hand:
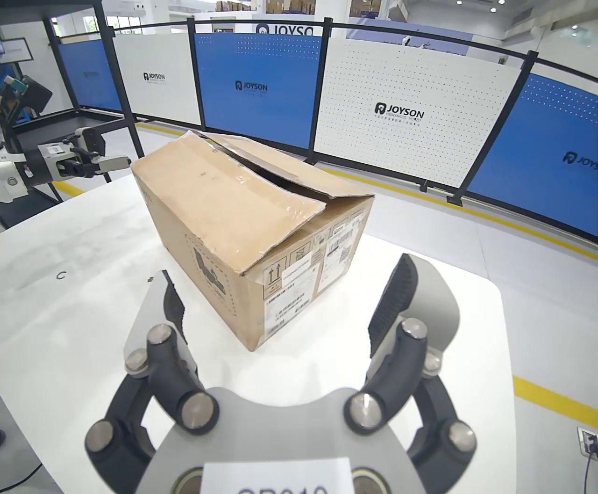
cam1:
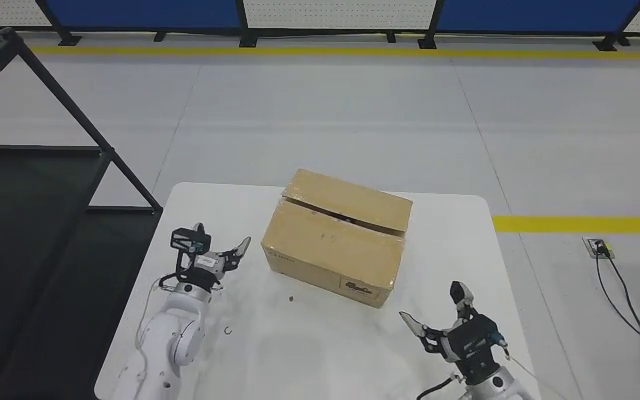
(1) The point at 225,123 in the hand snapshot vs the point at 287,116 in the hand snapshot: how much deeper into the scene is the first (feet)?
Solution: around 1.2ft
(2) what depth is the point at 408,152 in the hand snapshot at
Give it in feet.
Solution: around 6.8ft
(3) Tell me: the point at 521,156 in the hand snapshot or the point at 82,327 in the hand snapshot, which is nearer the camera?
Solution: the point at 82,327 in the hand snapshot
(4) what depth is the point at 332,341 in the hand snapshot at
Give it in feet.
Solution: around 1.1ft
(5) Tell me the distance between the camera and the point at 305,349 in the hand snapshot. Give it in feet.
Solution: around 1.1ft
